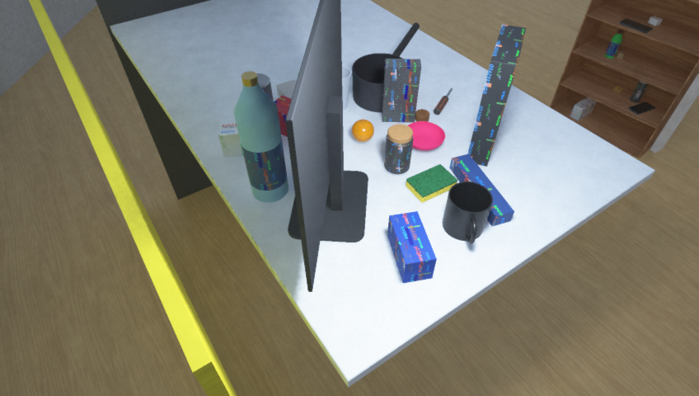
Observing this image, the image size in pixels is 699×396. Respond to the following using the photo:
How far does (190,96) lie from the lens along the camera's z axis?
4.439 feet

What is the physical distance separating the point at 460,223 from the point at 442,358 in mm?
1014

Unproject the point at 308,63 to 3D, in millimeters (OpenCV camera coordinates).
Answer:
(-55, -181, 601)

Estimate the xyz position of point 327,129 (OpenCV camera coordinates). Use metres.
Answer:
(-0.042, -0.130, 0.853)

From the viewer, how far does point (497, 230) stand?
39.05 inches

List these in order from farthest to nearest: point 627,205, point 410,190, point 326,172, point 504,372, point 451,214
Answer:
point 627,205
point 504,372
point 410,190
point 451,214
point 326,172

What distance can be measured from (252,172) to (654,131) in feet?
7.795

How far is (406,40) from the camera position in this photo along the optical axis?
1.366 m

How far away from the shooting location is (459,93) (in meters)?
1.358

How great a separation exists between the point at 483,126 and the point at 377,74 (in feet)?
1.491

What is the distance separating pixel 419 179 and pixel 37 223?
210.3 centimetres

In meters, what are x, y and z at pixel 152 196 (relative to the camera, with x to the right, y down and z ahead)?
(-1.045, -0.007, 2.367)

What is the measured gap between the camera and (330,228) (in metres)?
0.985

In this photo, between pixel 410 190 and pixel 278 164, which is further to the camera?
pixel 410 190

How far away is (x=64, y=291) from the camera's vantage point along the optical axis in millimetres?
1973

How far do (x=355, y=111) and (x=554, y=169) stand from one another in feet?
1.823

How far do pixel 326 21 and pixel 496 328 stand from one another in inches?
59.84

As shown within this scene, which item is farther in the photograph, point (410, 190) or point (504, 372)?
point (504, 372)

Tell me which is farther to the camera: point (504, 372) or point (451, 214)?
point (504, 372)

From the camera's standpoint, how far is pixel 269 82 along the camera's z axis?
1210 mm

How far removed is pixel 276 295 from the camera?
1.956 metres

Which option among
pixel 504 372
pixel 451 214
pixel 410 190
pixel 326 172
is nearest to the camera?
pixel 326 172

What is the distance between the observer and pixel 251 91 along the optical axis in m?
0.863
